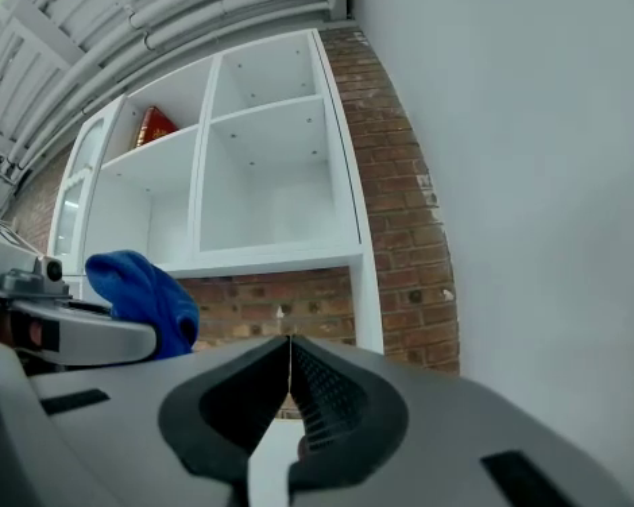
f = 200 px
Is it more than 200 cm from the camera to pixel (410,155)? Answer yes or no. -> No
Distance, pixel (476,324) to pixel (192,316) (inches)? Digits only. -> 24
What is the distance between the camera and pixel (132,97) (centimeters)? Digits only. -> 44
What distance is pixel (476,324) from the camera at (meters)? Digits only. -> 0.46
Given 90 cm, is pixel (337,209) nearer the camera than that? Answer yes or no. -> Yes
